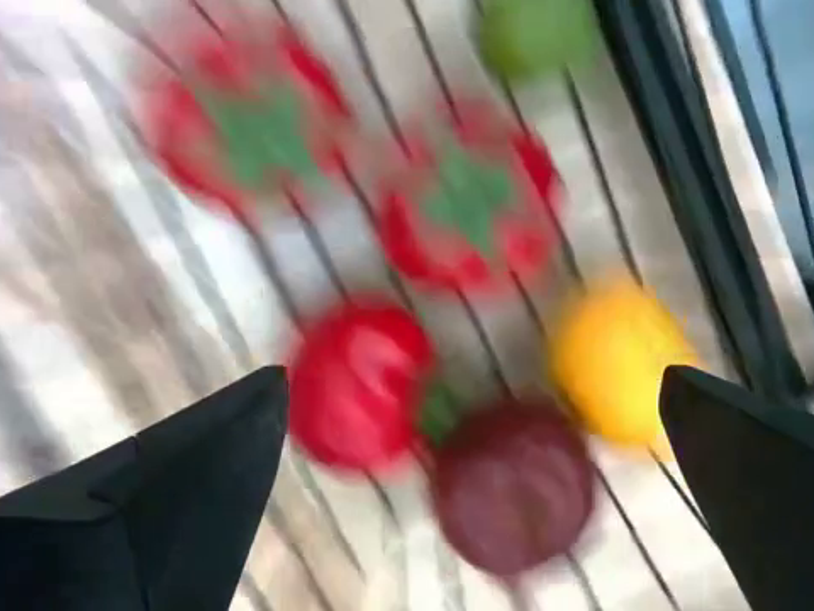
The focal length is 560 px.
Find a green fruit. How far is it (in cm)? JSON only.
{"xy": [533, 33], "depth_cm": 19.1}
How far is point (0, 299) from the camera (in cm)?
24.3
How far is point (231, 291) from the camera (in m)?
0.247
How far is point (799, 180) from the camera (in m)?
0.247
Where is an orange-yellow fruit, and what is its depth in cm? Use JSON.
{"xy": [618, 360], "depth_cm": 20.7}
